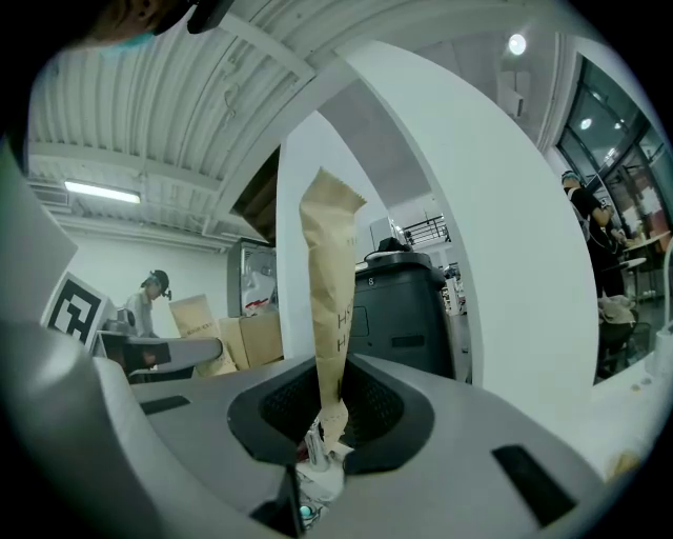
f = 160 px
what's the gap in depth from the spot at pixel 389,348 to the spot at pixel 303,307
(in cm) 32.4
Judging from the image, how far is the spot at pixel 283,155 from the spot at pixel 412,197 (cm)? 563.9
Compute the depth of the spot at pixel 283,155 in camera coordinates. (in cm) 106.9
